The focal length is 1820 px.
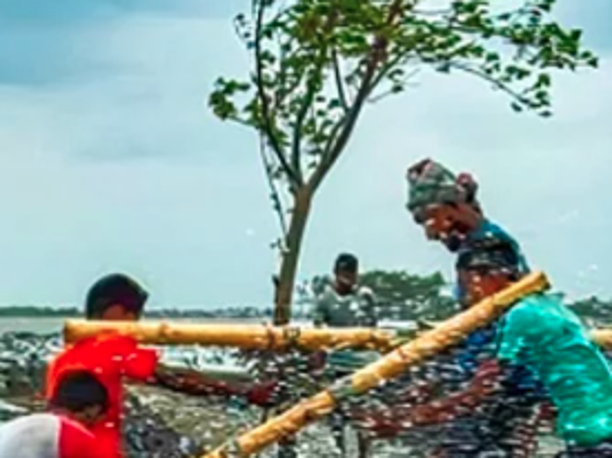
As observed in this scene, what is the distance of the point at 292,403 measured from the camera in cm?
779

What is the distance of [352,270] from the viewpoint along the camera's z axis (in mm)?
13473

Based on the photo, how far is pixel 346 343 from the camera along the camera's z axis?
777 cm

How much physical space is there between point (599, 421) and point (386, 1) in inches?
388

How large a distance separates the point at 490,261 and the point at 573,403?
73 centimetres

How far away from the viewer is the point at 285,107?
1656 centimetres

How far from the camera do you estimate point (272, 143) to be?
1665 centimetres

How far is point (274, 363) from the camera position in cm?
786

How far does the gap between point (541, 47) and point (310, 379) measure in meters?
8.87

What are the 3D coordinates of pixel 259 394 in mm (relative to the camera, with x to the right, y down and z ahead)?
(-197, 699, 7689)

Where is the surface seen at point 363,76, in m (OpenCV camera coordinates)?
(0.52, -1.36, 16.27)

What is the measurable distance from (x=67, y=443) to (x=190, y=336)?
3.14ft

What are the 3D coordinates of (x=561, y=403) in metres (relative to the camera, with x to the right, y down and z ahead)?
(0.96, 0.65, 6.83)

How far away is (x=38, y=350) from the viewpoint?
23.8m

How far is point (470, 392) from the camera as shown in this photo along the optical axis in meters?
7.05

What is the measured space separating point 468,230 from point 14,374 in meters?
16.6

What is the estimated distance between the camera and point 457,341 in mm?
7181

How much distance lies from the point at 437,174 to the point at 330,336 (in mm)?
878
